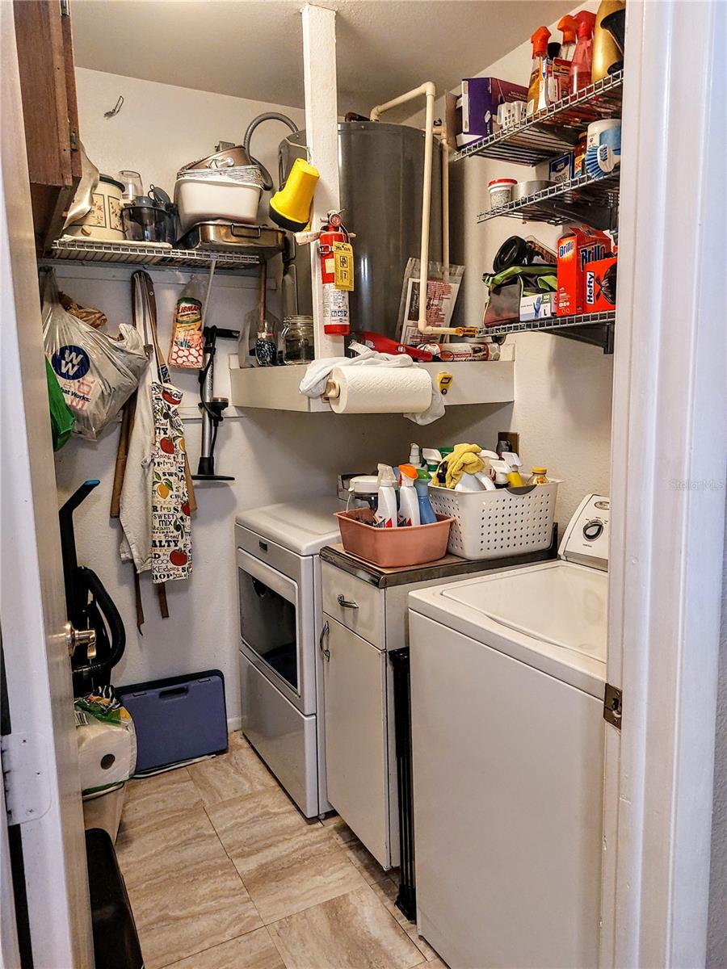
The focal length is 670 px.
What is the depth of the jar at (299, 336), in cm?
223.0
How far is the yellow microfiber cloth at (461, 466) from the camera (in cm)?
193.8
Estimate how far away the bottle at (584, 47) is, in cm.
173.0
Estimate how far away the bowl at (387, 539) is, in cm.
186.9
